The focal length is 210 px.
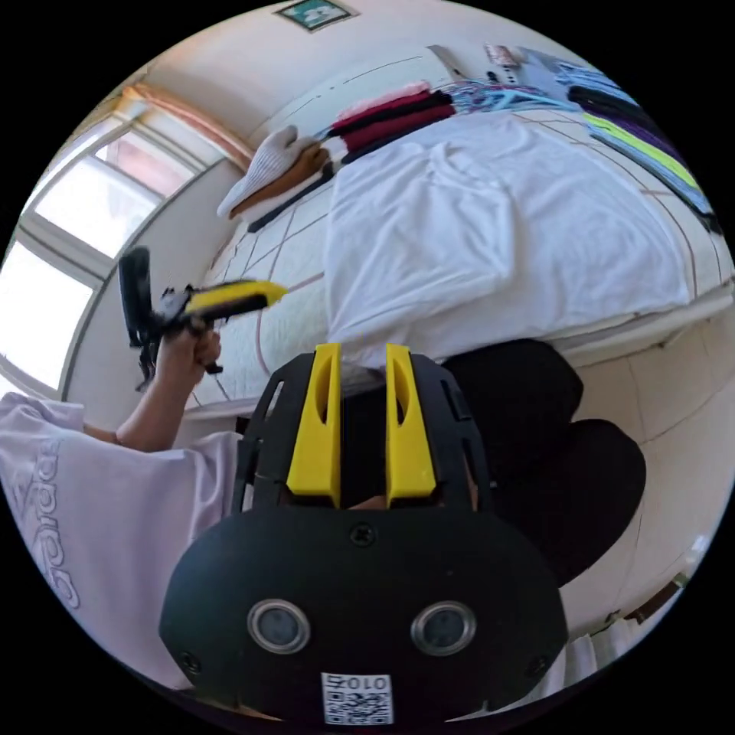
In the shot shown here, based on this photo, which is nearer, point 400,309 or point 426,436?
point 426,436

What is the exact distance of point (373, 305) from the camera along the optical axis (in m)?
0.220

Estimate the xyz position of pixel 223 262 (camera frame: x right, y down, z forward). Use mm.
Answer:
(-656, -522, 766)

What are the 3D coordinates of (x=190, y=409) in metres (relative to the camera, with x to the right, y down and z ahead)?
(-0.601, 0.109, 0.575)

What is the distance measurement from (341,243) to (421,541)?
12.76 inches

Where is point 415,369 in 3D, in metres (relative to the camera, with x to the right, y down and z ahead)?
(0.023, -0.004, 0.101)

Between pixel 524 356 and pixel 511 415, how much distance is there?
0.062m

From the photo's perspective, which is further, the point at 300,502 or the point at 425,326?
the point at 425,326

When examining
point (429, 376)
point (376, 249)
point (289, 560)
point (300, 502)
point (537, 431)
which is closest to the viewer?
point (289, 560)

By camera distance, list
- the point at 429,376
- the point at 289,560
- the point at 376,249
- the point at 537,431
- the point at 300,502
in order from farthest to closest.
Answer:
the point at 376,249 > the point at 537,431 > the point at 429,376 > the point at 300,502 > the point at 289,560

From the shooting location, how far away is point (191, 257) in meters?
0.864

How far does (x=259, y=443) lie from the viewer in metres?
0.072

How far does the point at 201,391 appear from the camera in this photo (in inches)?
19.45

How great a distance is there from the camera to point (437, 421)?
0.078m

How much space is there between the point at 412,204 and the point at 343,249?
0.382ft

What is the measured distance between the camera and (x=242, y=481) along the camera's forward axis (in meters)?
0.060

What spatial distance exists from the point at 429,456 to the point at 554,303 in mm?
230

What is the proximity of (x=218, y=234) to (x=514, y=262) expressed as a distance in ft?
5.215

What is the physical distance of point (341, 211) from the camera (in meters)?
0.306

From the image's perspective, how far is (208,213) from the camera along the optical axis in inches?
36.16

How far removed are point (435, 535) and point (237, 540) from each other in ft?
0.169

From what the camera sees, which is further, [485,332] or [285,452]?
[485,332]

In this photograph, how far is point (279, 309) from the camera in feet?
1.111
